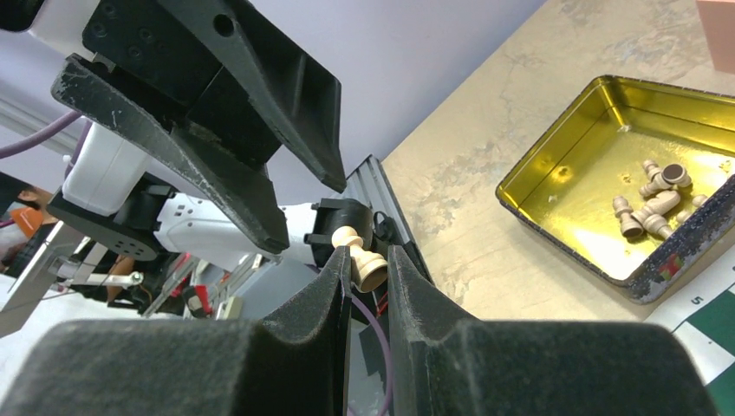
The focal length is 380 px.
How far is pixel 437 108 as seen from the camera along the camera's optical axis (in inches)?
26.96

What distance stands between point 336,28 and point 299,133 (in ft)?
1.695

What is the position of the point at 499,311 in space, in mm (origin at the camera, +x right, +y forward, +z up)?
(135, 404, -105)

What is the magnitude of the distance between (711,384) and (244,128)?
13.88 inches

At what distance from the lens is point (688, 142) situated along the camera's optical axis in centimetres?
34.6

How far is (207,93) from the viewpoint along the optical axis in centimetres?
18.7

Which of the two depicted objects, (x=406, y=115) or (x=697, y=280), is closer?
(x=697, y=280)

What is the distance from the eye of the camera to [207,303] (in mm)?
934

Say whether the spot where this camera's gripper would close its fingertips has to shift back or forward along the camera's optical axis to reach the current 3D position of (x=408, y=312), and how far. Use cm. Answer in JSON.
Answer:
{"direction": "back", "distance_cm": 6.8}

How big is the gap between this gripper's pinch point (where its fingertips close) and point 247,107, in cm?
10.9

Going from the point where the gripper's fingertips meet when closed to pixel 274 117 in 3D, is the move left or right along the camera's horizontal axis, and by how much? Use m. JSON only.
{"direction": "left", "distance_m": 0.039}

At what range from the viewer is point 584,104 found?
0.406 metres

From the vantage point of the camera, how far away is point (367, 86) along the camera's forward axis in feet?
2.181

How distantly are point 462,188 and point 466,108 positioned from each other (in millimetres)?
162

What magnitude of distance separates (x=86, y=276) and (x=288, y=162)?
2.460 feet

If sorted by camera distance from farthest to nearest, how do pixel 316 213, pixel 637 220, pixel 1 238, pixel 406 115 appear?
pixel 1 238, pixel 406 115, pixel 316 213, pixel 637 220

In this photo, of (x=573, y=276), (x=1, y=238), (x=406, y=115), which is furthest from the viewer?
(x=1, y=238)

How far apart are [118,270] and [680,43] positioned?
179.0 centimetres

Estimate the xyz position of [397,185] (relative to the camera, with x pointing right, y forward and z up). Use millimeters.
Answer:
(40, 659, 51)

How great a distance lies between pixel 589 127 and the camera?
42.6 cm

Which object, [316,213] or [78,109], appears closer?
[78,109]

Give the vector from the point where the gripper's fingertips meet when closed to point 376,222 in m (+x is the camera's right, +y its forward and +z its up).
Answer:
(0.005, 0.462, 0.002)

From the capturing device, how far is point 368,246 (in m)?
0.446

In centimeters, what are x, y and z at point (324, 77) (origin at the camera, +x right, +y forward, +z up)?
(-2.6, 19.8, 7.2)

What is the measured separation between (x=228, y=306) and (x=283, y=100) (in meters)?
0.764

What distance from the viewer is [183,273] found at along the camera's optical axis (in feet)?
4.695

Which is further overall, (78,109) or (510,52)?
(510,52)
